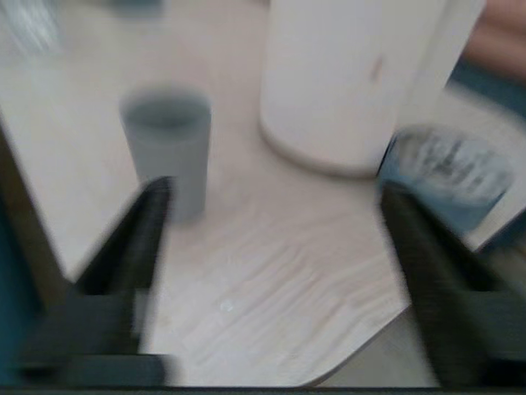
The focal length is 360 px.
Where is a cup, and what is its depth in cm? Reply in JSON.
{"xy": [167, 142], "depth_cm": 29.0}
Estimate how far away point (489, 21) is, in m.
1.001
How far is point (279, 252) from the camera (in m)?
0.340
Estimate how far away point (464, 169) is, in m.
0.371
